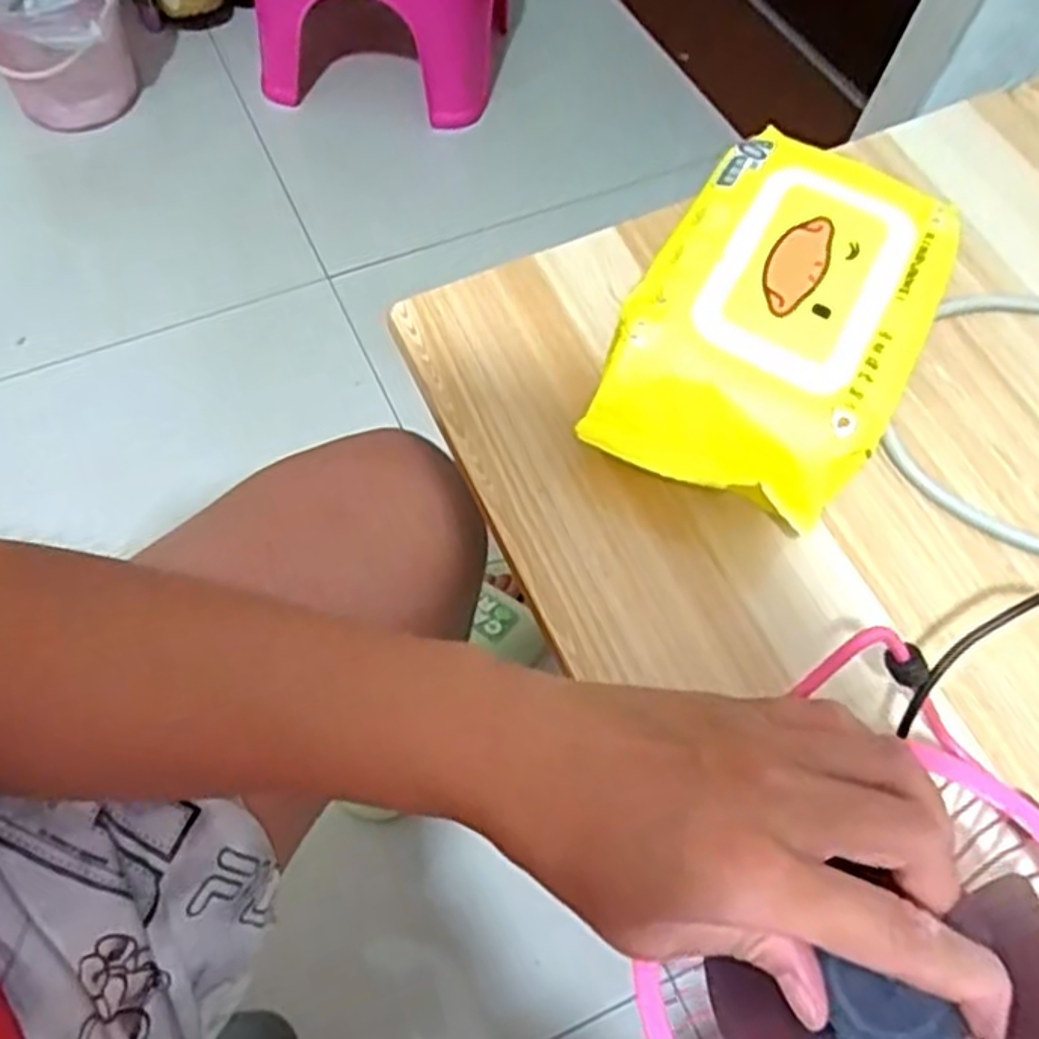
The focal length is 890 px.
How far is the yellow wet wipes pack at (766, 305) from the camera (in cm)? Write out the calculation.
Edge pixels: (843, 154), (703, 488)
Physical size ≈ 14.9 cm
Apparent size = √((843 - 703)² + (488 - 154)²) = 362 px
Depth = focal length · physical size / apparent size = 890 · 14.9 / 362 = 36.6 cm
